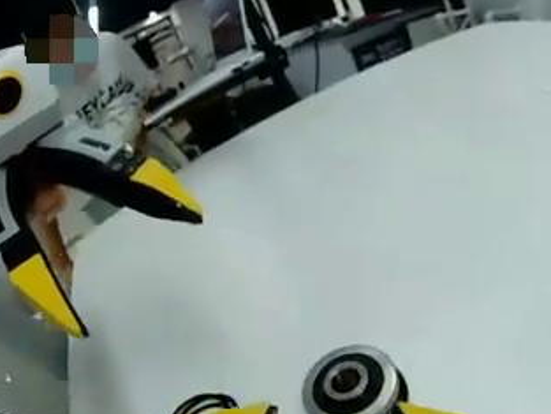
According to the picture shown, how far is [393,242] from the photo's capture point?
23.9 centimetres

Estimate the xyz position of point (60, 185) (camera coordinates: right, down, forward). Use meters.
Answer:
(-0.157, -0.016, 0.239)

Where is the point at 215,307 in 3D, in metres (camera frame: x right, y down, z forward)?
(-0.044, 0.071, 0.259)

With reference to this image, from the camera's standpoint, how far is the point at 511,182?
0.775ft

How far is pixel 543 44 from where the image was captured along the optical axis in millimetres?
515

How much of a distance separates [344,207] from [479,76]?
0.346 metres

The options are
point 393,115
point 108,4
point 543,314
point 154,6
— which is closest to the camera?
point 543,314

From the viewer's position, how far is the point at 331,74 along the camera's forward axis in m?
1.886

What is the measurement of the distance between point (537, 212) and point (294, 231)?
0.609ft

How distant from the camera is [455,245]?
20.9 cm

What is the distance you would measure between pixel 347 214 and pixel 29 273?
0.752ft

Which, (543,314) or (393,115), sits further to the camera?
(393,115)

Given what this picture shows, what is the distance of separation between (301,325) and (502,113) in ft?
1.011

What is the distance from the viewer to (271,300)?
0.240 metres

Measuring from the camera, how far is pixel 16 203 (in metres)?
0.175

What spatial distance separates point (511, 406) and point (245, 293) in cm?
18.6

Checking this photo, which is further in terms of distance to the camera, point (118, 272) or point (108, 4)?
point (108, 4)

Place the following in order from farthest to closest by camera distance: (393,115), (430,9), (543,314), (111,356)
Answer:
(430,9)
(393,115)
(111,356)
(543,314)

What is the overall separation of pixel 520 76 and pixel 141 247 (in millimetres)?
537

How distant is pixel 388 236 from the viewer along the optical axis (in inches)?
9.65

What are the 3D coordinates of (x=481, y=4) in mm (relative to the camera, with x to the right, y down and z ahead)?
(1194, -1263, 1766)

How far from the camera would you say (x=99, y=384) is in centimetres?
23.4

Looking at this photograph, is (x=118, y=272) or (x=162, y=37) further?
(x=162, y=37)
